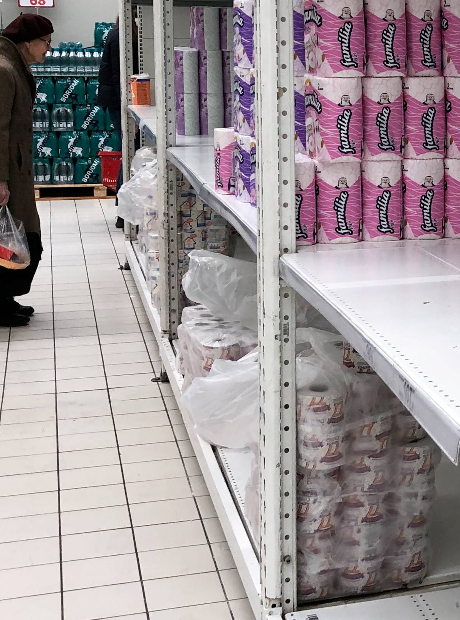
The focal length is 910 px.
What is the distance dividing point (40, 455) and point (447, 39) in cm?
218

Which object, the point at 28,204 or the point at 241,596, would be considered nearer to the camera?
the point at 241,596

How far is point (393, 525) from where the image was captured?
7.37 ft

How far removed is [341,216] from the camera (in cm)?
211

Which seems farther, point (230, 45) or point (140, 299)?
point (140, 299)

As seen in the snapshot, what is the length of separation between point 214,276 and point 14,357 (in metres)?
1.68

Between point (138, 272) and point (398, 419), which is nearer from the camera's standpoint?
point (398, 419)

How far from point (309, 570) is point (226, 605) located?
40 centimetres

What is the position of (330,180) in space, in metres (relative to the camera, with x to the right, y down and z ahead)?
(0.23, -0.30, 2.07)

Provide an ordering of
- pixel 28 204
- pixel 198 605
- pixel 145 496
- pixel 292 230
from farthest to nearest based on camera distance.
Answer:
pixel 28 204, pixel 145 496, pixel 198 605, pixel 292 230

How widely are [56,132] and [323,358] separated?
7.62m

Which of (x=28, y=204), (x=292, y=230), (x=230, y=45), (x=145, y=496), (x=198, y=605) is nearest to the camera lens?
(x=292, y=230)

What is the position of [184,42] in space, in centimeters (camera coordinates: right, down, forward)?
(-26, -152, 506)

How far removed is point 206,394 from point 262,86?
3.61ft

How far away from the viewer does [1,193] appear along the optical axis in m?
4.66

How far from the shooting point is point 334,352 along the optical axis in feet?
7.62

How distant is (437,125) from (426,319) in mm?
739

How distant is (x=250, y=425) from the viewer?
272 centimetres

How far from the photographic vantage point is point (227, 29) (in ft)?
12.2

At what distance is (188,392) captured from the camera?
2.79 metres

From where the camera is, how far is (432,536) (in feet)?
8.00

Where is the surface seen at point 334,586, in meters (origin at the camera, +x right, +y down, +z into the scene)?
(0.26, 0.67, 2.27)

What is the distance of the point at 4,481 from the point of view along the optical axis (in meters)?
3.26
